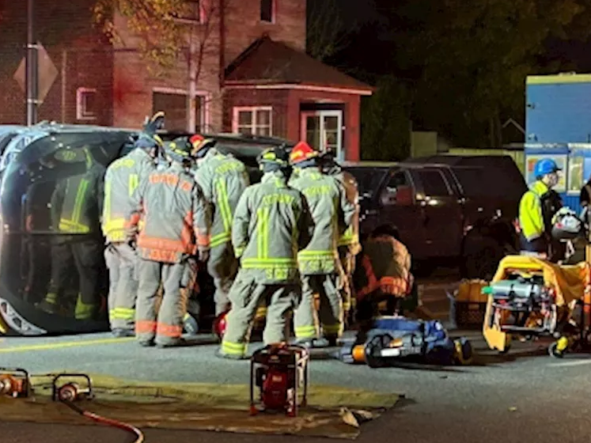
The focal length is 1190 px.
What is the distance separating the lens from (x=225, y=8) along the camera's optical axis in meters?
29.5

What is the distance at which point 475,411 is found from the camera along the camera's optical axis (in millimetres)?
8494

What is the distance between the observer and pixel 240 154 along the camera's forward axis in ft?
44.1

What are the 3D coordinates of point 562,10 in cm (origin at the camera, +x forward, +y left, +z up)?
(4291, -968, 764)

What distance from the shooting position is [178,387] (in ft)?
29.6

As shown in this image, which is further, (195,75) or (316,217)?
(195,75)

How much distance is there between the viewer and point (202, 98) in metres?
29.4

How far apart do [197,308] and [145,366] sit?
2289 mm

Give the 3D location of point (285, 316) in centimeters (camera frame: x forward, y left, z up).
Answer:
(1065, 9, -84)

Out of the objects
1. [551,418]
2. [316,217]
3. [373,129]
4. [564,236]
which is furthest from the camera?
[373,129]

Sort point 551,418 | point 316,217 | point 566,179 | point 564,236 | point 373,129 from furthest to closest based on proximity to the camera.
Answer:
point 373,129
point 566,179
point 564,236
point 316,217
point 551,418

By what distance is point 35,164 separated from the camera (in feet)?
37.3

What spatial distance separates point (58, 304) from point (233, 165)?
218 cm

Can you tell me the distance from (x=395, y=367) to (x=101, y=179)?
3.63m

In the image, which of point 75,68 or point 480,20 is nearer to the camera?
point 75,68

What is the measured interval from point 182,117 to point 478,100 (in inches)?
671

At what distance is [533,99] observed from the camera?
29.4 m

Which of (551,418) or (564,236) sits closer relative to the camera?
(551,418)

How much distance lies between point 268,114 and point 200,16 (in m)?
3.10

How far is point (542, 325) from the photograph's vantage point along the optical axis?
10.6 m

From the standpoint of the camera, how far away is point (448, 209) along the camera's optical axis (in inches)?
717

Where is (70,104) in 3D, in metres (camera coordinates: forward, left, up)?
(28.24, 5.28, 2.77)

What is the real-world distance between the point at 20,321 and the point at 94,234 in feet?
3.59
